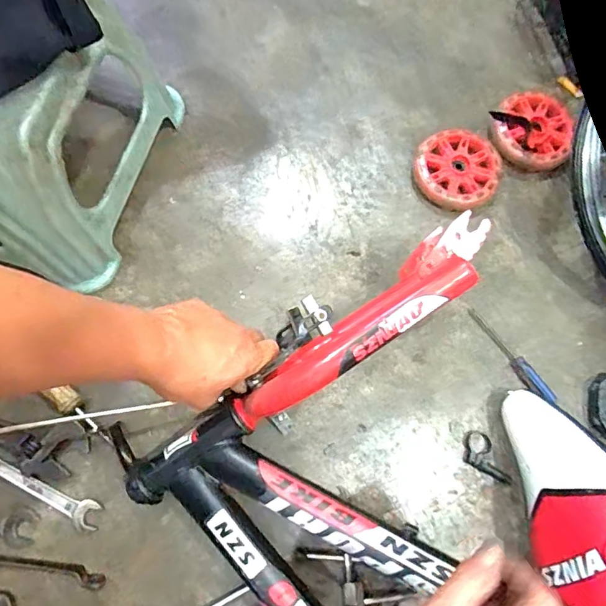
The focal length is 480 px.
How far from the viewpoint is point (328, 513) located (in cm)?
41.9

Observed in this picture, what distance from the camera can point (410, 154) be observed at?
59.6 cm

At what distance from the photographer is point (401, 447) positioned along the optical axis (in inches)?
19.96

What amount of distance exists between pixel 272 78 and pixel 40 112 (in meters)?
0.328

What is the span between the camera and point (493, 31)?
0.646 metres

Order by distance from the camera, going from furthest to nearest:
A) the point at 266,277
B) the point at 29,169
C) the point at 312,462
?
the point at 266,277
the point at 312,462
the point at 29,169

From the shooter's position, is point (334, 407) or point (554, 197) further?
point (554, 197)

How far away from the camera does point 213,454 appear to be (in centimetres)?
44.9

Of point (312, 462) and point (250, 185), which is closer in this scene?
point (312, 462)

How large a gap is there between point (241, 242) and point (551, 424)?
1.227 ft

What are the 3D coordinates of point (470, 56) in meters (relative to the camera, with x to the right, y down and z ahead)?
(0.222, -0.326, 0.638)

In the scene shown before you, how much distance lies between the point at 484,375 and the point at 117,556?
0.418 m

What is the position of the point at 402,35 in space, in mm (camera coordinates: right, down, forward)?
(133, -360, 647)

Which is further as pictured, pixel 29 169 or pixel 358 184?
pixel 358 184

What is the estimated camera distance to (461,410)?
1.691ft

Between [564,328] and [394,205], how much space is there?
23.8 centimetres

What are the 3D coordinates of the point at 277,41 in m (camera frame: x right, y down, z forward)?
(-0.034, -0.346, 0.638)

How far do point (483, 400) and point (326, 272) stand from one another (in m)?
0.220

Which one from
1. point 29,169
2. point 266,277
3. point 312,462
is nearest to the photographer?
point 29,169

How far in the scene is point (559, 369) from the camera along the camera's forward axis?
20.73 inches

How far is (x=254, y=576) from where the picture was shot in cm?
42.0

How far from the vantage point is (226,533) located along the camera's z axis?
0.430 m

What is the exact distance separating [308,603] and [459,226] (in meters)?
0.347
